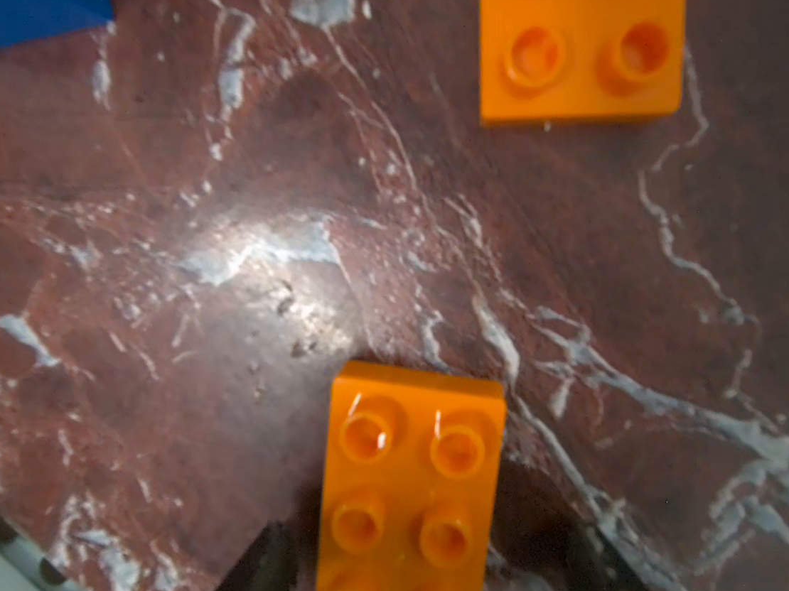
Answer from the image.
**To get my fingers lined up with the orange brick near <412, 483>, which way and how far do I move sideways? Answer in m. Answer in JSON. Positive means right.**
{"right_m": -0.003}

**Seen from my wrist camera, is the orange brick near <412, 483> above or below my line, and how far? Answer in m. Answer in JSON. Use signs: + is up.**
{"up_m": 0.017}

